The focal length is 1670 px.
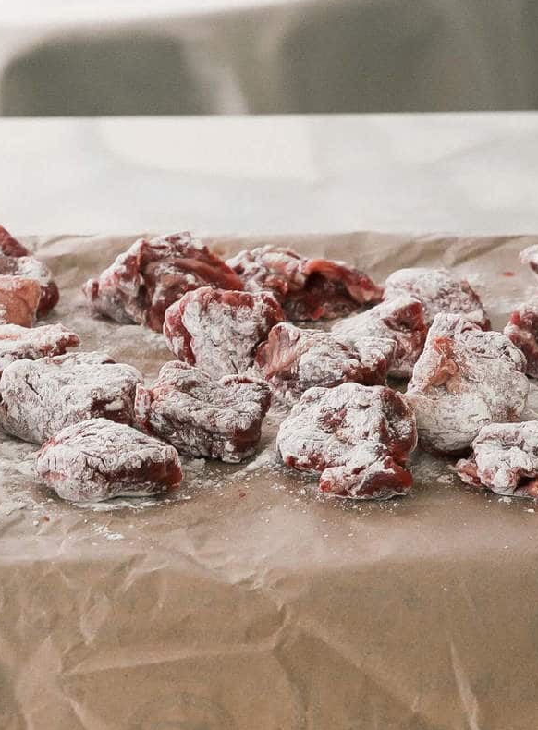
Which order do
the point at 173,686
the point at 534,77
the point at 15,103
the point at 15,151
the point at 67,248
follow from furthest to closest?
the point at 534,77
the point at 15,103
the point at 15,151
the point at 67,248
the point at 173,686

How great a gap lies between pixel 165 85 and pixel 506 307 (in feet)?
2.31

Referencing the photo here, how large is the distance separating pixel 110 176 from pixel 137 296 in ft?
1.07

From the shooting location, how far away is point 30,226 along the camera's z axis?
1.18 meters

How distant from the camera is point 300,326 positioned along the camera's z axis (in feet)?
3.22

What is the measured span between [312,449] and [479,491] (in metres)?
0.08

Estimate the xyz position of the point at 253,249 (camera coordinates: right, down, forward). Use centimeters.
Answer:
(-1, -7, 106)

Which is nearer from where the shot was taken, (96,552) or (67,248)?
(96,552)

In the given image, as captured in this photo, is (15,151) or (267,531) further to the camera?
(15,151)

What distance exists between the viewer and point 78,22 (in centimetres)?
160

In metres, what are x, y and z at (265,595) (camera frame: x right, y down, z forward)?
(0.00, 0.10, 0.71)

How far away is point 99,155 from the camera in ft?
4.31

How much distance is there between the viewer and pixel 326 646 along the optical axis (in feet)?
2.32

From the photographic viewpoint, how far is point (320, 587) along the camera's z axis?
718 millimetres

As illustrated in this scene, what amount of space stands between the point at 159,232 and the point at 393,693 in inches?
20.2

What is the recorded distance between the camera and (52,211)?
3.96 ft

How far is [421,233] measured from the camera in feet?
3.75

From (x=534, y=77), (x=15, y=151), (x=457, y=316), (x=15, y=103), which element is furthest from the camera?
(x=534, y=77)

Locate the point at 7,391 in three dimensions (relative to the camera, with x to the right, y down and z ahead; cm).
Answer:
(-13, 1, 84)

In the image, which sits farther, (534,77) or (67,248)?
(534,77)

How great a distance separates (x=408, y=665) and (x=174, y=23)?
1024 millimetres

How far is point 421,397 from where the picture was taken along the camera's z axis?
834 millimetres

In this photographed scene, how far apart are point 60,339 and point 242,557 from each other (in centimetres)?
23
